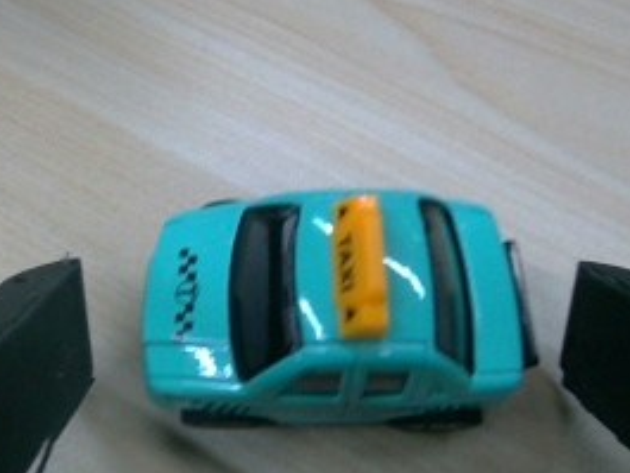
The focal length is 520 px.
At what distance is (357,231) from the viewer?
7.3cm

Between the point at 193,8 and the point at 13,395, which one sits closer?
the point at 13,395

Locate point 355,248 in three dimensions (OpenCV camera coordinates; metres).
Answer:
(0.006, 0.002, 0.073)

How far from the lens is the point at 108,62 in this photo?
0.132 m

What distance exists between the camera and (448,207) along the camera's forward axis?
0.295 ft

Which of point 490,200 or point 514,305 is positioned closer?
point 514,305

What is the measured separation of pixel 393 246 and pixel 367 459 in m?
0.045

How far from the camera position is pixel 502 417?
3.97 inches

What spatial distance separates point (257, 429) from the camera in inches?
3.82

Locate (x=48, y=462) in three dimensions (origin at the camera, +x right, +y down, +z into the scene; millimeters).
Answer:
(-50, 42, 92)

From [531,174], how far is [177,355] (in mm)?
91

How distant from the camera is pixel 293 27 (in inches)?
5.52

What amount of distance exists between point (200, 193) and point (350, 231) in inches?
2.13

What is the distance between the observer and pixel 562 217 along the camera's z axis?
120 millimetres

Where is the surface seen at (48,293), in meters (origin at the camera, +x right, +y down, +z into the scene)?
(-0.036, 0.008, 0.067)

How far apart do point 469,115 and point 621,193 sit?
0.127ft

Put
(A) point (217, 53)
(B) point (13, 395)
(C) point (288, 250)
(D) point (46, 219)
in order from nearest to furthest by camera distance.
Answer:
(B) point (13, 395) < (C) point (288, 250) < (D) point (46, 219) < (A) point (217, 53)

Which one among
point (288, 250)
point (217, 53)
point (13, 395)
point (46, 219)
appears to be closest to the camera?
point (13, 395)

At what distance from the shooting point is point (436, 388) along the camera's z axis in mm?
79

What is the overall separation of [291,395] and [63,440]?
49mm

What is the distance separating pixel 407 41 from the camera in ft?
0.458

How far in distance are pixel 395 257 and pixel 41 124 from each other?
97 millimetres

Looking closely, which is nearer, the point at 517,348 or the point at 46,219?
the point at 517,348
